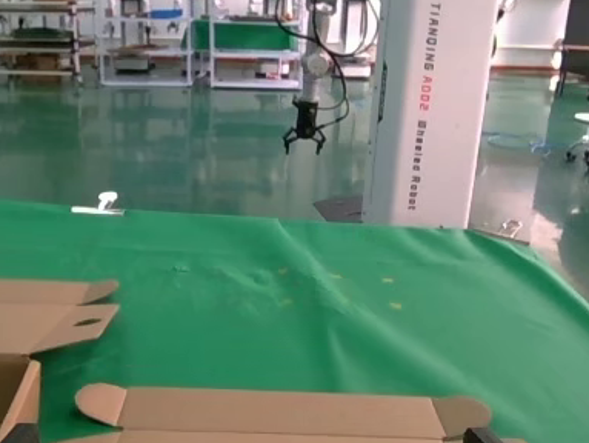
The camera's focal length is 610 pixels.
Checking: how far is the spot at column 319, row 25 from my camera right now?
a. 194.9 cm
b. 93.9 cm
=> a
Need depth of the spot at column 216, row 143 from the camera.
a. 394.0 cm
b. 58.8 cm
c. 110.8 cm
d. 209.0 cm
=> a
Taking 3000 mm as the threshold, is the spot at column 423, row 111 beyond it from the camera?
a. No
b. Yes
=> a
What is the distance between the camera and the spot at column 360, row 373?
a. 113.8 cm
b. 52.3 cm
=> b
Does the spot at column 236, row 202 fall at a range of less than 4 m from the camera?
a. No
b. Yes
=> b
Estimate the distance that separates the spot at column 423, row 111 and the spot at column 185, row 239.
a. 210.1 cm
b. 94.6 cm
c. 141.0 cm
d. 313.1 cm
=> b
